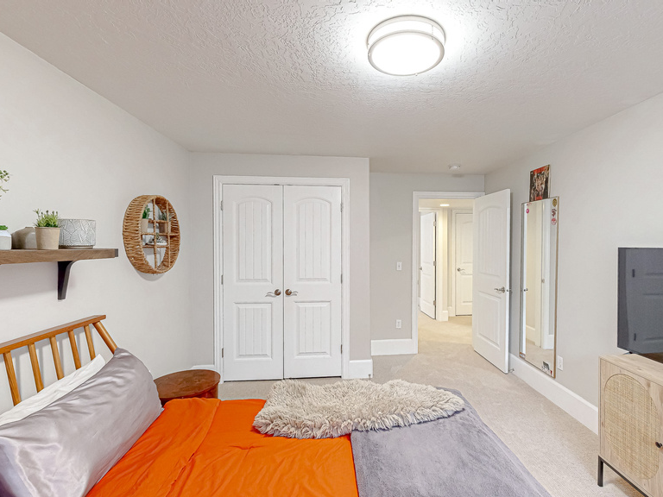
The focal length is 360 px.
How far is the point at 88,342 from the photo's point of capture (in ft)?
6.92

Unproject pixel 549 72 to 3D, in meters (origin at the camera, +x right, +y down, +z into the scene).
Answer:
(1.19, -0.96, 1.82)

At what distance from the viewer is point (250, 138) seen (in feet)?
10.7

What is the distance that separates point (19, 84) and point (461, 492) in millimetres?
2590

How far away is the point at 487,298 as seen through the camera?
420 cm

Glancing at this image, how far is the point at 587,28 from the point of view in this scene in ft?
4.70

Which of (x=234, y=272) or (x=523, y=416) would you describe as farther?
(x=234, y=272)

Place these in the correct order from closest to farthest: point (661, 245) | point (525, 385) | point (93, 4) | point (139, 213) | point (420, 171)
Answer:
point (93, 4), point (661, 245), point (139, 213), point (525, 385), point (420, 171)

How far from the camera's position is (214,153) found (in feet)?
12.7

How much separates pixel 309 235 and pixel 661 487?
322 cm

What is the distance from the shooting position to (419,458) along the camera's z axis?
1.46 meters

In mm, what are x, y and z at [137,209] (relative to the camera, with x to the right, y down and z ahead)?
(-1383, -287, 2776)

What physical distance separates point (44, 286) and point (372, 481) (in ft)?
6.04

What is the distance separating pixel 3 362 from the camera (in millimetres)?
1738

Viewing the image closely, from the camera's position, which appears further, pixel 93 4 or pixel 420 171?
pixel 420 171

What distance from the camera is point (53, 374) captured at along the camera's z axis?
2033mm

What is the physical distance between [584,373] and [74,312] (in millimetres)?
3589

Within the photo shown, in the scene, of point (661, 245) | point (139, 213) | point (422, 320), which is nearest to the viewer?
point (661, 245)

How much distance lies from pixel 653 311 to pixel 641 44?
1471 mm

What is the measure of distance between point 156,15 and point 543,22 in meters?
1.61

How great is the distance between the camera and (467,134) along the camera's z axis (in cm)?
290

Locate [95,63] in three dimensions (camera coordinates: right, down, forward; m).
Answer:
(-1.20, -0.96, 2.00)

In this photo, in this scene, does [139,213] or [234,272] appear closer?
[139,213]
